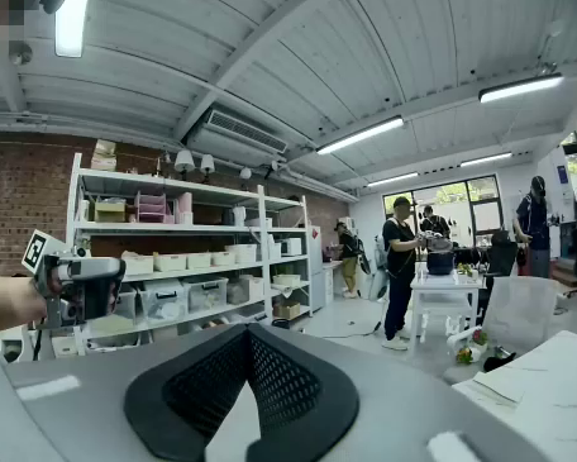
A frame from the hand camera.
<question>depth from camera for the shelves at (186, 274)
(in meters) Leave out the unit.</question>
<answer>1.56</answer>
<question>Give me the range from the camera to the point at (356, 317). (in meters) Leave out the unit.</question>
<answer>2.97</answer>
<question>Estimate the distance from the camera to the point at (86, 110). (in meters) Leave out the unit.</question>
<answer>1.25</answer>
